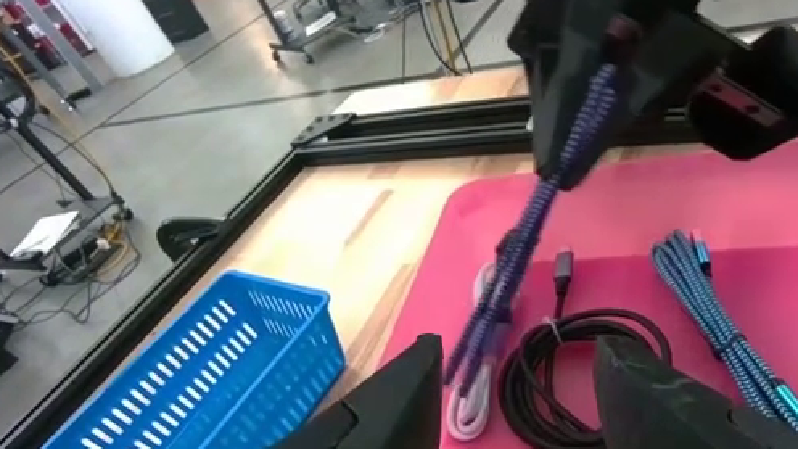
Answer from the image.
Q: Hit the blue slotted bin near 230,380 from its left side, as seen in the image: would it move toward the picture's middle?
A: yes
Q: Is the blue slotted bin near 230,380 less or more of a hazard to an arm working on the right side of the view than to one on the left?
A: less
